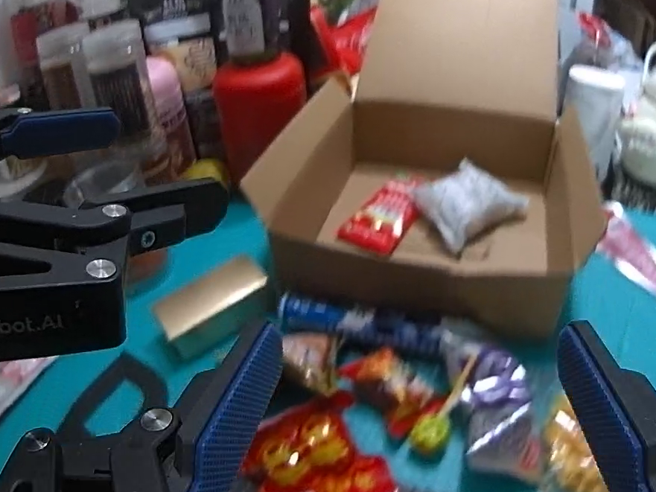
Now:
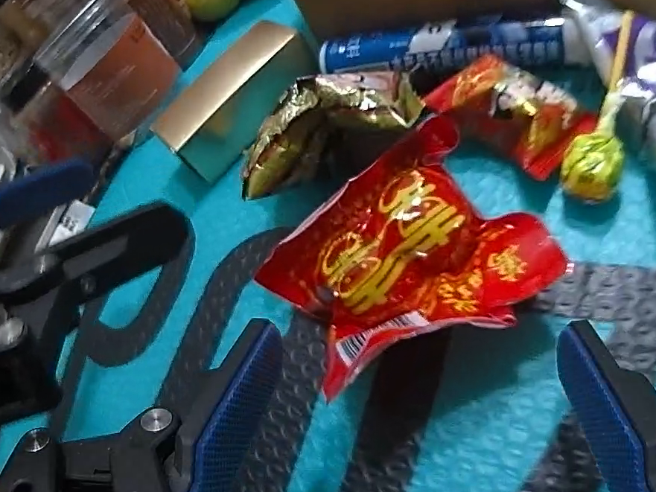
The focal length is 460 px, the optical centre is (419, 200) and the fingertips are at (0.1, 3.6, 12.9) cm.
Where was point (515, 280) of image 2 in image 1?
[367, 490]
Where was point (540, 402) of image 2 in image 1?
out of view
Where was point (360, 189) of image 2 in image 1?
[293, 417]
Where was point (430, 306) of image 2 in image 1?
out of view
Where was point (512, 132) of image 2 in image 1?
[388, 405]
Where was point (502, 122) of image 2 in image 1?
[383, 397]
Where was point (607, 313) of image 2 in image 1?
out of view
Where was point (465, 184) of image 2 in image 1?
[353, 429]
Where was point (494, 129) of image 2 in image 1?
[378, 399]
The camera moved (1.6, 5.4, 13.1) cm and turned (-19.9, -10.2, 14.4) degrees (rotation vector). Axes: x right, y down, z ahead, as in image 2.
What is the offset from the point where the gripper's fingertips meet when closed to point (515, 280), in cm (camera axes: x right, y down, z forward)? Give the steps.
Same point in image 1: (367, 490)
Lens distortion: large, but it has little effect on this depth
Without the rotation = (367, 490) rotated by (19.9, 10.2, -14.4) degrees = (496, 296)
Disparity in x = 496 - 515 = -19 px
Pixels from centre = 496 - 419 = 77 px
Depth = (focal length * move right - pixels from centre * move ahead) / disparity = (460 * 1.6 - 77 * 13.1) / (-19) = (736 - 1008.7) / (-19) = -272.7 / (-19) = 14.4 cm
Right of the camera = (x - centre x) * depth / focal length = (515 - 419) * 14.4 / 460 = 3.0 cm
Down from the camera = (y - centre y) * depth / focal length = (280 - 200) * 14.4 / 460 = 2.5 cm
Offset = (right, down, depth) - fingertips = (3.0, 2.5, 14.4) - (0.1, 3.6, 12.9) = (2.9, -1.1, 1.5) cm
Would closing now pinch that exact spot? no
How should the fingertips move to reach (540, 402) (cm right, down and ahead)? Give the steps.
Same point in image 1: out of view, so can't triangulate
Estimated depth ~ 14.1 cm
Right of the camera ~ 4.1 cm
Down from the camera ~ 6.8 cm
Offset = (right, down, depth) - fingertips = (4.1, 6.8, 14.1) - (0.1, 3.6, 12.9) = (4.0, 3.2, 1.2) cm
Would closing now pinch that exact spot? no
